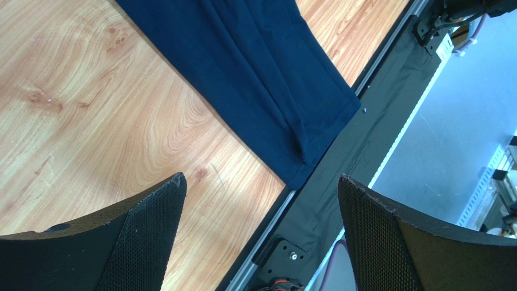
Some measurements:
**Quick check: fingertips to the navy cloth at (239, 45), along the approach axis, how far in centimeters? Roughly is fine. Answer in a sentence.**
Along where the gripper points, the separation between its tips and the navy cloth is 21 centimeters.

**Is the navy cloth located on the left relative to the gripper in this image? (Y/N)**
Y

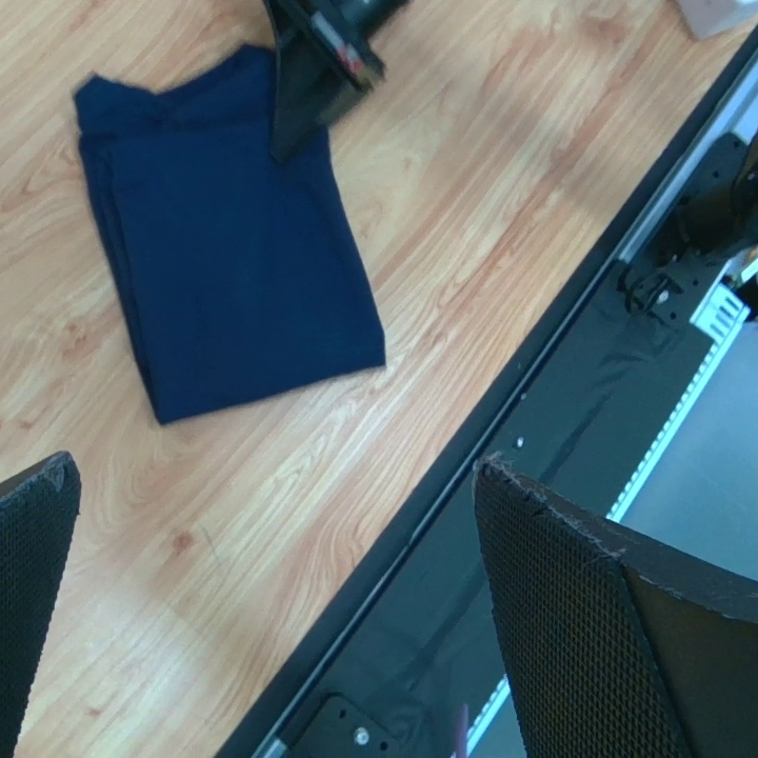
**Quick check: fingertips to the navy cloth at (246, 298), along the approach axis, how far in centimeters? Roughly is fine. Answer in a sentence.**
Along where the gripper points, the separation between its tips and the navy cloth is 31 centimeters.

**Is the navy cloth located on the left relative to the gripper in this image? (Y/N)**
Y

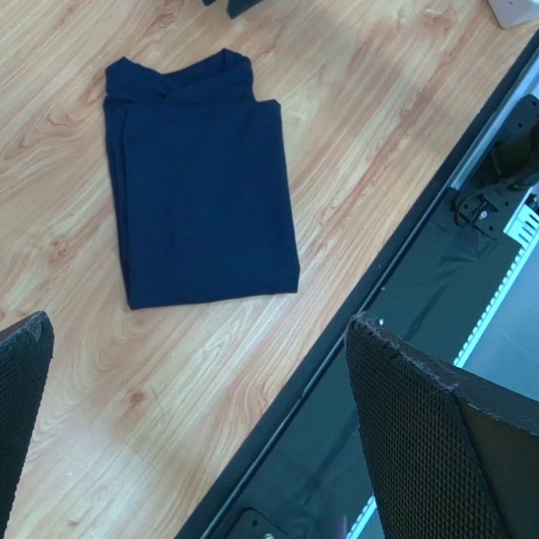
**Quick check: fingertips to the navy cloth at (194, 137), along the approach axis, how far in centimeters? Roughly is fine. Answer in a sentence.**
Along where the gripper points, the separation between its tips and the navy cloth is 38 centimeters.

